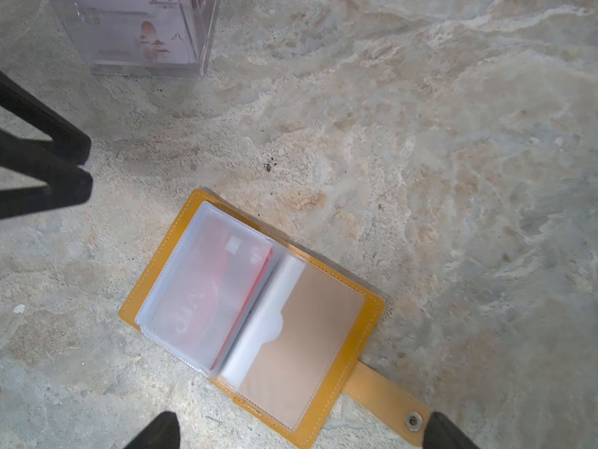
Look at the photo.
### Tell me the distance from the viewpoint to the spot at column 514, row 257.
20.4 centimeters

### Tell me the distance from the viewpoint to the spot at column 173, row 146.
24.7 centimeters

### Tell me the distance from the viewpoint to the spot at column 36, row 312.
22.1 centimeters

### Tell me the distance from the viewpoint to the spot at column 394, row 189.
22.3 centimeters

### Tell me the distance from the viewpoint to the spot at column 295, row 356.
19.1 centimeters

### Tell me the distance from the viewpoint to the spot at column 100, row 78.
27.0 centimeters

